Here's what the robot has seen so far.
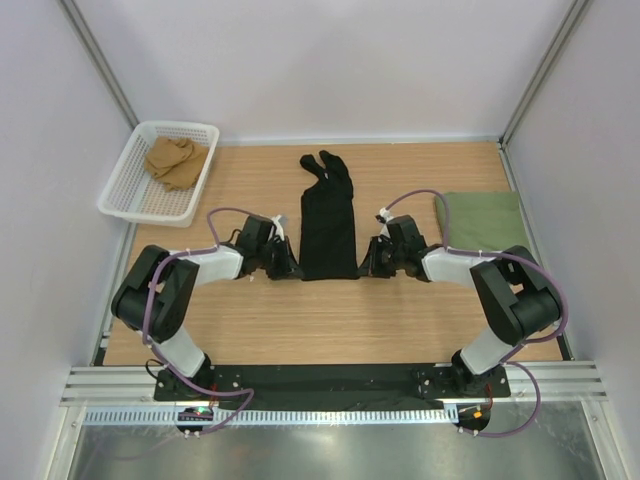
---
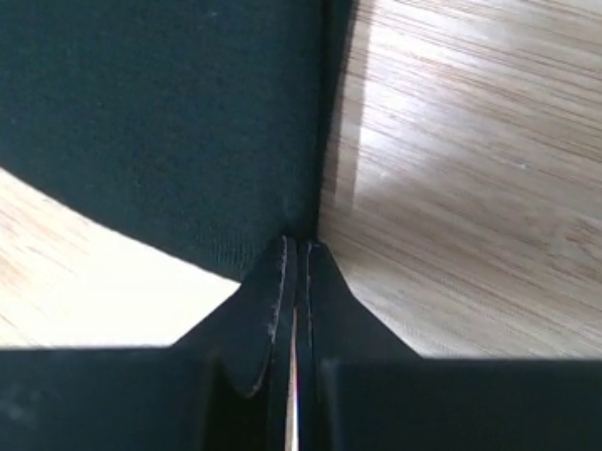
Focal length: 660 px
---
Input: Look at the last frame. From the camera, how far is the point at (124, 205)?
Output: Around 0.181 m.
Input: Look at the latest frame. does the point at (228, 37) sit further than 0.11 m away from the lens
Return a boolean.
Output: True
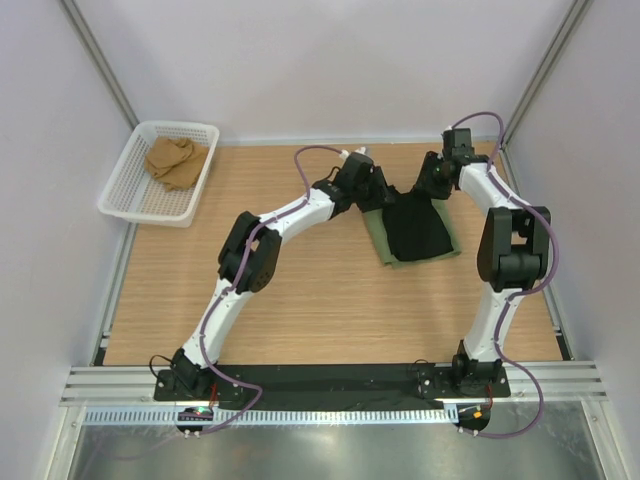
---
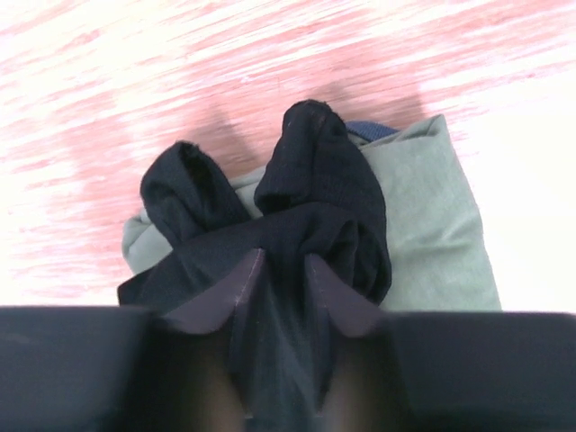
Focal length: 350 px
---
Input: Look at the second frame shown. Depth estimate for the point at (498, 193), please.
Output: Around 0.124 m.
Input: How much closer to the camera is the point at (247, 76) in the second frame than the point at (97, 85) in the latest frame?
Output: 0.109 m.
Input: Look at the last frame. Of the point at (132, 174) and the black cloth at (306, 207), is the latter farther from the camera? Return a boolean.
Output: False
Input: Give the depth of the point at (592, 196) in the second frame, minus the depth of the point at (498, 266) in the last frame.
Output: -0.087 m.
